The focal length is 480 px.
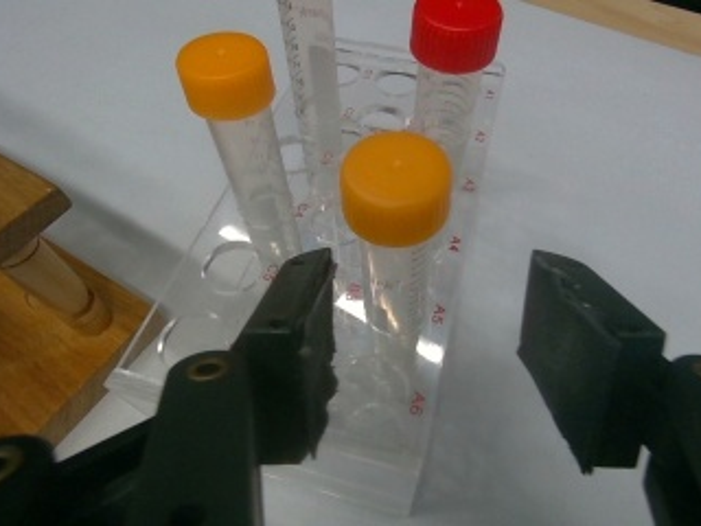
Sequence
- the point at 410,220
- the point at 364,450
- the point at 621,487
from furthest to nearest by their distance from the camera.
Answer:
the point at 621,487 > the point at 364,450 > the point at 410,220

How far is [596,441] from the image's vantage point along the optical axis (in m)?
0.071

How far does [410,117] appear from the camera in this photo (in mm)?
173

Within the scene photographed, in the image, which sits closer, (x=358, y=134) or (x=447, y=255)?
(x=447, y=255)

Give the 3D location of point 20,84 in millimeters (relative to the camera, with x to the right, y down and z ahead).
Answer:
(-206, -112, 311)

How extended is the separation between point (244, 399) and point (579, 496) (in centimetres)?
14.9

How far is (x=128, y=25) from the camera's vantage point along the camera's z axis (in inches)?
13.65

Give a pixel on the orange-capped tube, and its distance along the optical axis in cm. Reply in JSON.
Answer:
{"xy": [395, 235], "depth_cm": 8.7}

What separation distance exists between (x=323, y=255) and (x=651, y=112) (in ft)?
0.876

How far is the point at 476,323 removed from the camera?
20.1 cm

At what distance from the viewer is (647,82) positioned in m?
0.286

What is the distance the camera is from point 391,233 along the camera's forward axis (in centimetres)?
8.6

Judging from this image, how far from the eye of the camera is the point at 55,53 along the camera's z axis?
1.082ft

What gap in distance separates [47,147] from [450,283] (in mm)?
255

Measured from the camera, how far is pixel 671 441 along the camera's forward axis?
0.062 metres

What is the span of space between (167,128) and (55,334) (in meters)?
0.138

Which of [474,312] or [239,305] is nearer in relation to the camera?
[239,305]

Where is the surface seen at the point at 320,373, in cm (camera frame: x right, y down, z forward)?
(-0.5, 1.9, 8.4)
